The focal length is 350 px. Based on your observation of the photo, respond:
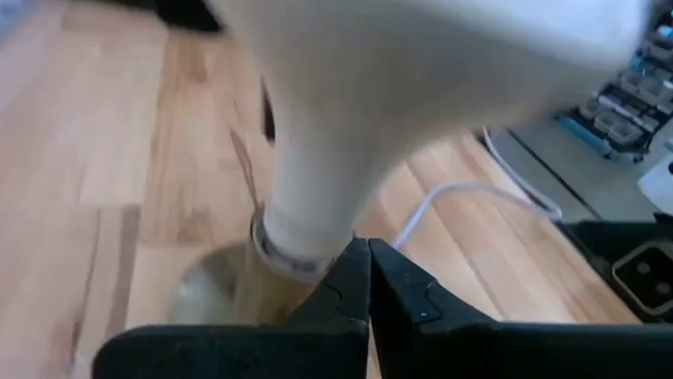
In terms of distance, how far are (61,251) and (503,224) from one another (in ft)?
1.070

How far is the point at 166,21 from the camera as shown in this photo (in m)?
0.185

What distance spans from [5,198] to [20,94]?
0.348 ft

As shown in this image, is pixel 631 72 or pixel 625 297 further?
pixel 631 72

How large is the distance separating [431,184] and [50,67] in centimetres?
33.9

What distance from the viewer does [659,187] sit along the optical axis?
2505mm

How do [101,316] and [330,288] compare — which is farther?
[101,316]

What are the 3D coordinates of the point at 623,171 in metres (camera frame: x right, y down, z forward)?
(2.388, -0.147, 2.833)

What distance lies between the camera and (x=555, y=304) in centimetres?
25.9

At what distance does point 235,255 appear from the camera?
8.06 inches

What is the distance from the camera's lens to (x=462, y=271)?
10.02 inches

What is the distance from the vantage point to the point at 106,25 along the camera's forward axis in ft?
1.188

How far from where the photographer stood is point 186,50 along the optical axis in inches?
14.73

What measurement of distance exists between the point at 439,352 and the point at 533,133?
10.701 feet

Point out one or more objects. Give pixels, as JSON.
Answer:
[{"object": "bulb", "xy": [317, 238]}]

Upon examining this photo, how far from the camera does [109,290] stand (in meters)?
0.168

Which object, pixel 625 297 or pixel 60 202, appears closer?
pixel 60 202

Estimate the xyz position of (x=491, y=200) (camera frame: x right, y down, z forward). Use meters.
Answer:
(0.154, 0.011, 0.342)
